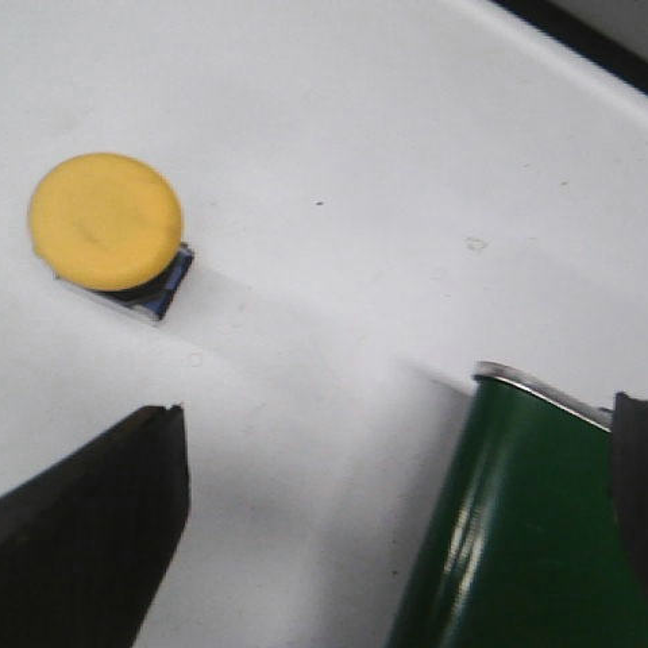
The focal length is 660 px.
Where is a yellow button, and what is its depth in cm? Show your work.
Location: (104, 215)
Endpoints: (105, 154), (105, 289)
Apparent size = 289 - 154 = 135 px
True size ≈ 3.7 cm
Depth = focal length × true size / apparent size = 660 × 3.7 / 135 = 18.1 cm
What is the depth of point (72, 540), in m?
0.077
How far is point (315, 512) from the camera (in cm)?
24.8
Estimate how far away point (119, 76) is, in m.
0.261
